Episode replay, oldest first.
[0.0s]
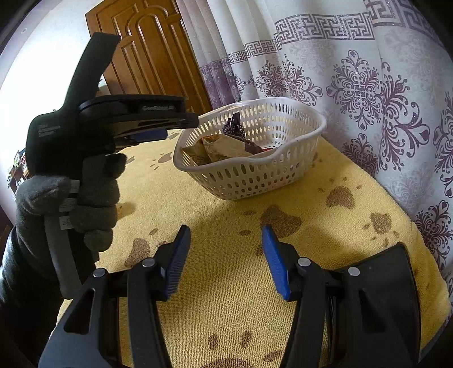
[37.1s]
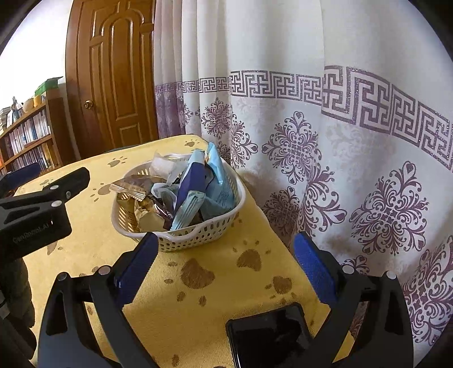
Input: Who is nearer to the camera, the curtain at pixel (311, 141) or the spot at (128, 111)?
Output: The curtain at pixel (311, 141)
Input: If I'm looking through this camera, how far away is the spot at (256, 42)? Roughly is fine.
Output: About 9 inches
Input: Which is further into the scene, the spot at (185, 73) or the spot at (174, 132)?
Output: The spot at (174, 132)
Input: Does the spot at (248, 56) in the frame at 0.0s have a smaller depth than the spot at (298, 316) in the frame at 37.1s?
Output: No
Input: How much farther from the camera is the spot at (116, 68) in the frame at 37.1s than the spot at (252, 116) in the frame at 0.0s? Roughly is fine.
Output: 26 inches
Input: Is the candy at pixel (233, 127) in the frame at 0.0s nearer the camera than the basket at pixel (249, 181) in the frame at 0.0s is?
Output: No
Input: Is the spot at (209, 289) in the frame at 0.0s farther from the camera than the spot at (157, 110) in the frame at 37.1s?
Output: No
